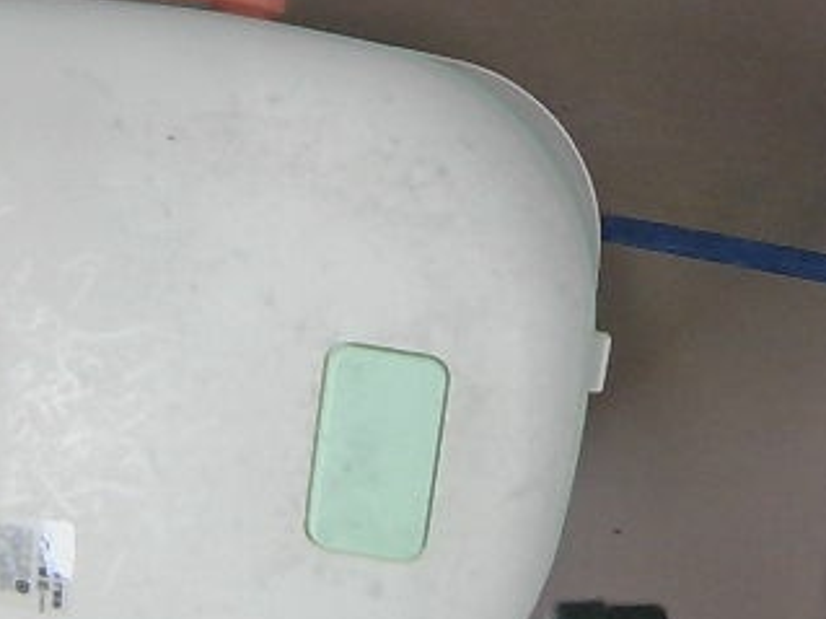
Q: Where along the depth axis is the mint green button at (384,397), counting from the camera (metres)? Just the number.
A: 0.246
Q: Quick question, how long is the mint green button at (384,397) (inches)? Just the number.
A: 1.7
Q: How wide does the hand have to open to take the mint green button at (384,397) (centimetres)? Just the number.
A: 2.5
